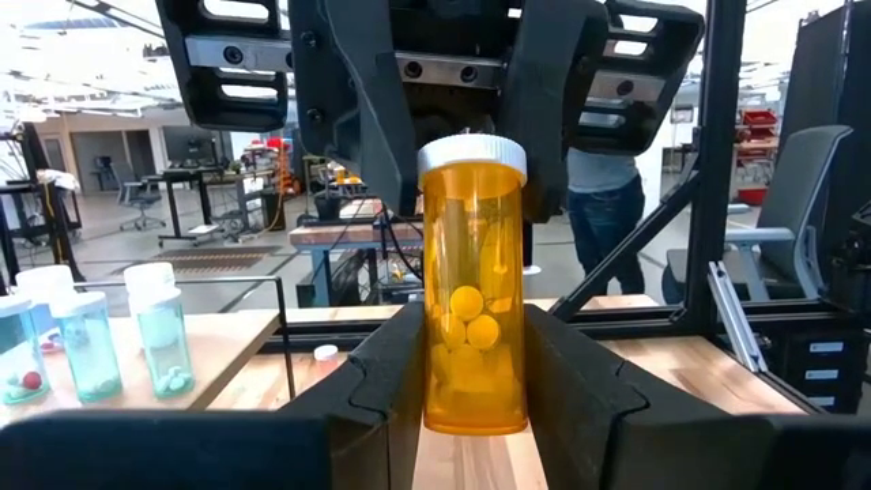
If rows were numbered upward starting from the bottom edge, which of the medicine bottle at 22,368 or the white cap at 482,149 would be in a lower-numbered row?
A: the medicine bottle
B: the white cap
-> A
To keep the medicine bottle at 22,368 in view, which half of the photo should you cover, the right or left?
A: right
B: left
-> A
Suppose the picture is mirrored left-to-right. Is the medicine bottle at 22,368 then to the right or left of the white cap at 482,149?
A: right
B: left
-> A
